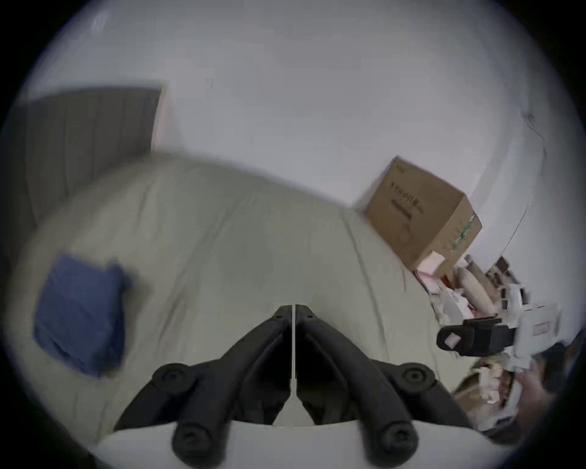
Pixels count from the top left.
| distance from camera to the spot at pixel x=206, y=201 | 21 inches |
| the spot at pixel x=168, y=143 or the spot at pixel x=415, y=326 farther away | the spot at pixel x=168, y=143 |
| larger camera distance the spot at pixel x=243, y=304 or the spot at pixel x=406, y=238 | the spot at pixel x=406, y=238 |
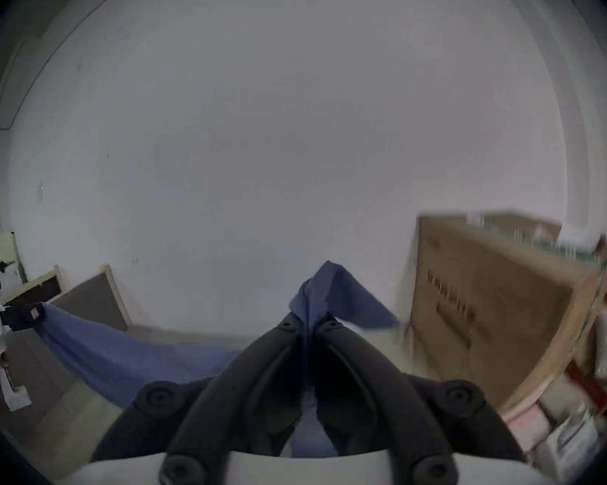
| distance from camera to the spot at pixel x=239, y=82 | 23 inches |
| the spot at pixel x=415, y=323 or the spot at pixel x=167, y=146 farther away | the spot at pixel x=415, y=323 |
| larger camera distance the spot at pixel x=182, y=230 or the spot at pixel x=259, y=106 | the spot at pixel x=182, y=230 |
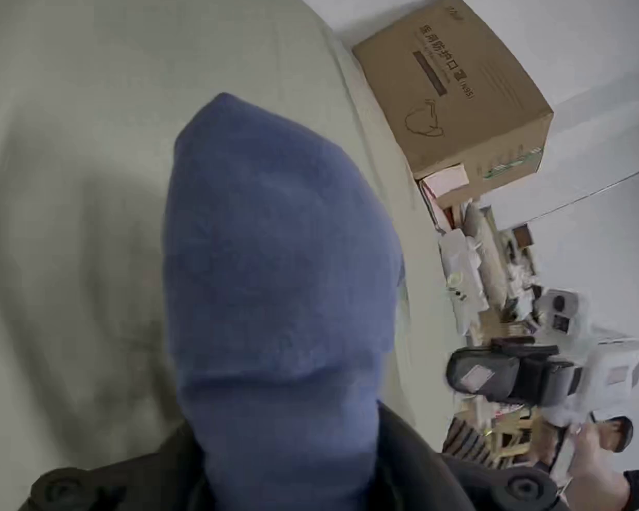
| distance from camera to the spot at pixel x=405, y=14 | 33 inches |
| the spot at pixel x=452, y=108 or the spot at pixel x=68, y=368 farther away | the spot at pixel x=452, y=108 |
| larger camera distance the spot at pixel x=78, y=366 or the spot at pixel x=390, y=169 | the spot at pixel x=390, y=169 |
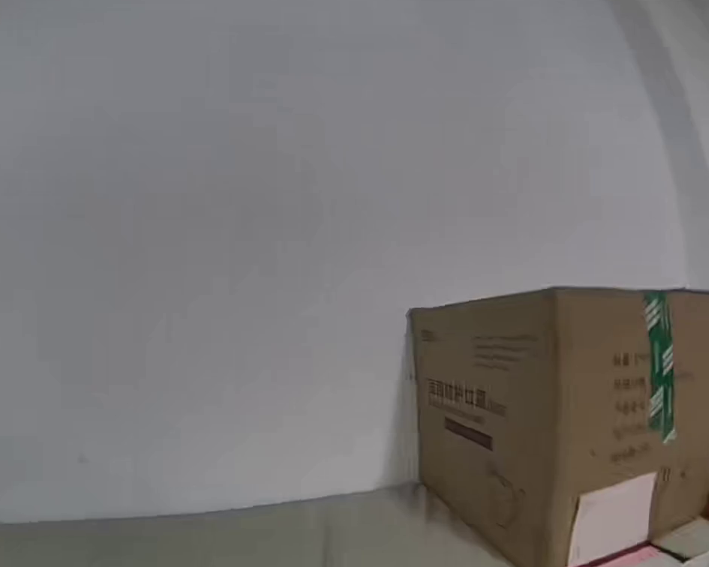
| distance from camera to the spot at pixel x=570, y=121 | 57 inches |
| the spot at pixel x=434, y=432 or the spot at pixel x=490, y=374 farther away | the spot at pixel x=434, y=432 |
